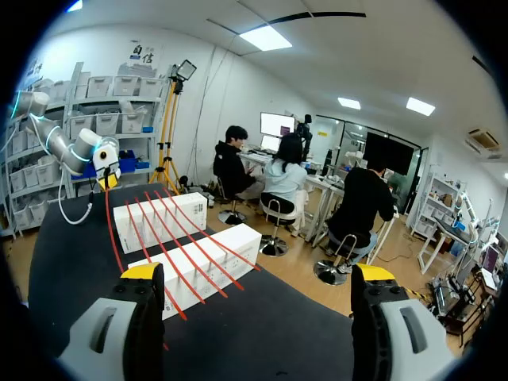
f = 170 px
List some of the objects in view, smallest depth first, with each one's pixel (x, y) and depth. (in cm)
1. white box: [244, 240]; 33.6 cm
2. white box: [194, 205]; 45.5 cm
3. white box: [149, 87]; 126.8 cm
4. white box: [132, 122]; 128.9 cm
5. black screen: [398, 155]; 135.1 cm
6. computer monitor: [271, 125]; 245.6 cm
7. computer monitor: [272, 143]; 257.6 cm

